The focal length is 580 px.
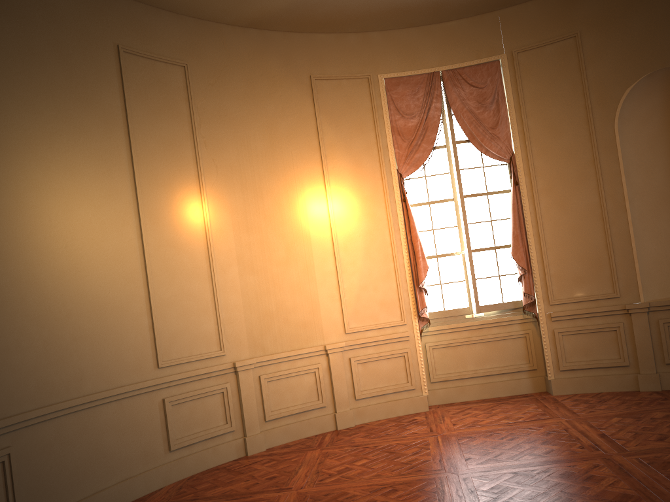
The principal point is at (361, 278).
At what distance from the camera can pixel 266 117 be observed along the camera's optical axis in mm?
6028

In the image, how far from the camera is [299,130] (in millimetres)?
6187

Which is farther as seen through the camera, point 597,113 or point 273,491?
point 597,113

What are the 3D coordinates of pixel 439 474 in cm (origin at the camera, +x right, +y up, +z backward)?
(55, -141, -415)

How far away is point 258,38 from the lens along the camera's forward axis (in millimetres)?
6064

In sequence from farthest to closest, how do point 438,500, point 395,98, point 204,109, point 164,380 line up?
point 395,98 > point 204,109 > point 164,380 > point 438,500

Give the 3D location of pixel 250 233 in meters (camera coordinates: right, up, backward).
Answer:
(-1.11, 0.45, -5.79)

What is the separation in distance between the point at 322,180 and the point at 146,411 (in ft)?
9.60

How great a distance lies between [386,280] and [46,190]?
11.2 ft

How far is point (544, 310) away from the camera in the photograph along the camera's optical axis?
6282 mm

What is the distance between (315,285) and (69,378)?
260 cm

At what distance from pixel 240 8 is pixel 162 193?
78.5 inches

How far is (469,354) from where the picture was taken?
6607mm

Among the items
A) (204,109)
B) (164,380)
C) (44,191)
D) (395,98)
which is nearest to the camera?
(44,191)

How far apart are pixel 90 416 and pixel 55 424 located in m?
0.31

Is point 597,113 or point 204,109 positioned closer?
point 204,109

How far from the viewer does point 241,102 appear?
19.3 feet

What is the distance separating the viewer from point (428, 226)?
6676mm

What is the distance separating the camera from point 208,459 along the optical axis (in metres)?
5.17

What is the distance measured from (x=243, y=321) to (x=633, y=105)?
4552 mm

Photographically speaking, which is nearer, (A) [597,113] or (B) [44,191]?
(B) [44,191]

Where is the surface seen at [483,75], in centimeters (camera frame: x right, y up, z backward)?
(136, 225, -645)

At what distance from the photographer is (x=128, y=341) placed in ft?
15.5
